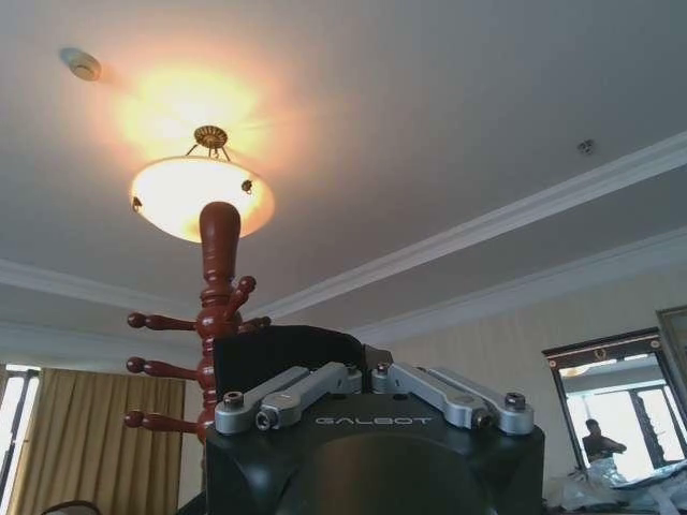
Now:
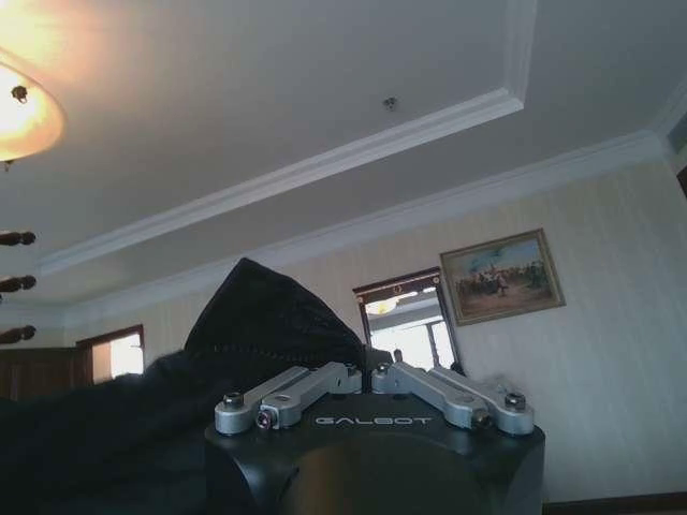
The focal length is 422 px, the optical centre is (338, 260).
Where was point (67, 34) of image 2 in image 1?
[279, 130]
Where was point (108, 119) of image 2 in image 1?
[305, 195]
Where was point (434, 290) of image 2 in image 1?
[652, 356]
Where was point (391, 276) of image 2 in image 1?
[591, 337]
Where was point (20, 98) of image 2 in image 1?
[247, 190]
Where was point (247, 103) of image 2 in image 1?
[429, 166]
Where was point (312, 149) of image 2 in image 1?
[495, 203]
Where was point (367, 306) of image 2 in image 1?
[562, 371]
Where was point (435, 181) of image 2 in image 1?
[645, 225]
